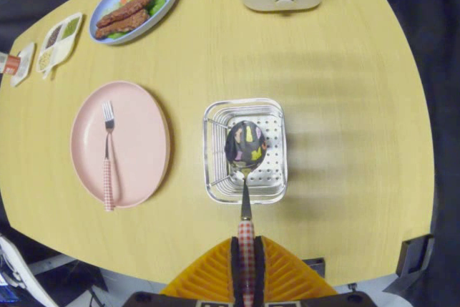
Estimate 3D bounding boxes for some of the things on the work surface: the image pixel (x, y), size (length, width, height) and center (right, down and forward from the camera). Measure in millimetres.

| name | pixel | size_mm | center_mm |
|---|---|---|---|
| pink plate | [139, 142] | [222, 196, 23] | [-187, -13, 337] |

